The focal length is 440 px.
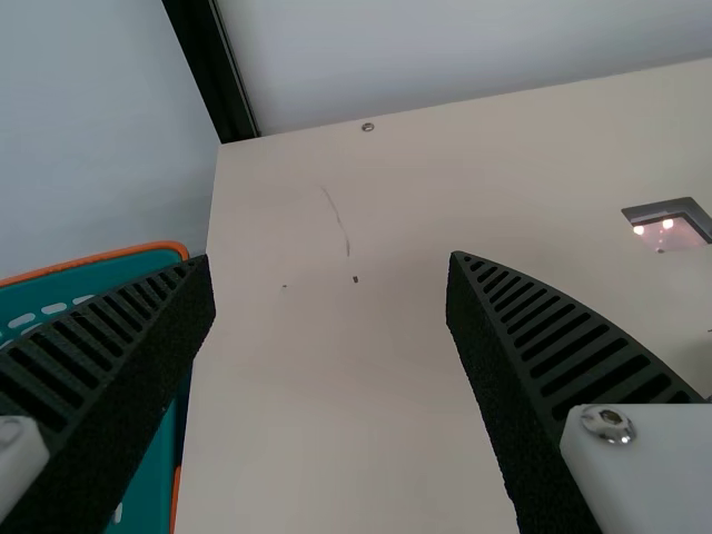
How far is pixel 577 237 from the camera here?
35.4cm

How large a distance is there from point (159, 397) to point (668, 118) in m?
0.530

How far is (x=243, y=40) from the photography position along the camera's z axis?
1.484 feet

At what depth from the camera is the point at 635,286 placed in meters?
0.320

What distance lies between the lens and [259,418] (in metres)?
0.289

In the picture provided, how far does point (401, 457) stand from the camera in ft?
0.866

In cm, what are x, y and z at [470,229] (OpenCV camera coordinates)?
(9.8, -2.6, 37.2)

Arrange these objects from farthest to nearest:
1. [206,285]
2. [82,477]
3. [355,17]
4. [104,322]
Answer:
[355,17] → [206,285] → [104,322] → [82,477]

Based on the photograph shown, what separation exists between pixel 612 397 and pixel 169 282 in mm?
103

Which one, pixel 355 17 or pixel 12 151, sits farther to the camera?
pixel 12 151

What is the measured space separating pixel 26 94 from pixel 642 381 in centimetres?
59.6

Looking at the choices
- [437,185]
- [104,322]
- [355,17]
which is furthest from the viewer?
[355,17]

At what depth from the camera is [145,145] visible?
0.530m

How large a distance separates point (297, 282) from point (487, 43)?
362mm

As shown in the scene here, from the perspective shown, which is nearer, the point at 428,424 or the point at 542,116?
the point at 428,424

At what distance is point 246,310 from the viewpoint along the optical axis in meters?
0.344

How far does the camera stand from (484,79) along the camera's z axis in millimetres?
529

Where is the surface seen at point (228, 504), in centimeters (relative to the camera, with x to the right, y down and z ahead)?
(-7.7, 14.7, 25.8)

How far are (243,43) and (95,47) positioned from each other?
0.148 metres

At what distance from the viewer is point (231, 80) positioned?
1.461ft

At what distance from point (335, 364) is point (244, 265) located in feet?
0.415

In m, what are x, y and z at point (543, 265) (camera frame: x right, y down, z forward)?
(0.147, 0.004, 0.341)

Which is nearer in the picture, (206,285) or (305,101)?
(206,285)
